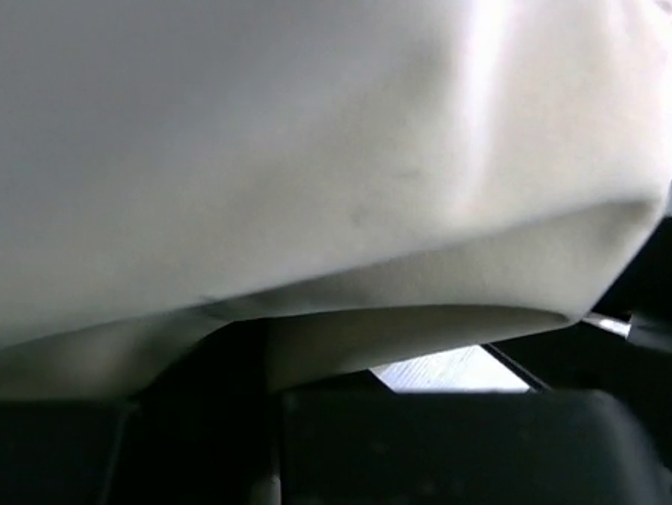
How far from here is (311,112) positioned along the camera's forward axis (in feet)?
0.220

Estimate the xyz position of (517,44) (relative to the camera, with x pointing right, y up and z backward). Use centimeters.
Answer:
(2.2, 2.5, -7.3)

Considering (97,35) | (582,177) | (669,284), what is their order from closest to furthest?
(97,35) < (582,177) < (669,284)

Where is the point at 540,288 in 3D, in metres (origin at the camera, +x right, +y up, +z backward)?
(0.030, -0.005, -0.090)

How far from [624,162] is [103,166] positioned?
0.067 meters

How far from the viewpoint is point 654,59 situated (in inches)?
3.20

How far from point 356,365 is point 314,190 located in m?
0.033

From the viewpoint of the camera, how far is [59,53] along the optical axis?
6.0cm

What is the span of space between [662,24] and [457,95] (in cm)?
3.5

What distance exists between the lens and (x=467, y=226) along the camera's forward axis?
0.256ft

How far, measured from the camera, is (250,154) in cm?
6.7

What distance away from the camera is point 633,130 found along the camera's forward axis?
0.266 feet

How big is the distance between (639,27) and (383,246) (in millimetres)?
45

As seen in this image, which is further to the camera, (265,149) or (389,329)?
(389,329)

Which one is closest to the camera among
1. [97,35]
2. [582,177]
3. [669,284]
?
[97,35]

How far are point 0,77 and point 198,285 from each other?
1.23 inches

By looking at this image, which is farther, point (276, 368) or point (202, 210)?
point (276, 368)

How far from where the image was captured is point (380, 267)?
8.0 cm

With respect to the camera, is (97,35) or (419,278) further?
(419,278)

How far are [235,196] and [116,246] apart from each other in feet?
0.048

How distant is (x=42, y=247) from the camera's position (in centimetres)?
6.5

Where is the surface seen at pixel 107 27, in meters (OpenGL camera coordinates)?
(-0.024, 0.024, -0.060)

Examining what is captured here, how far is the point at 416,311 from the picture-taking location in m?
0.090
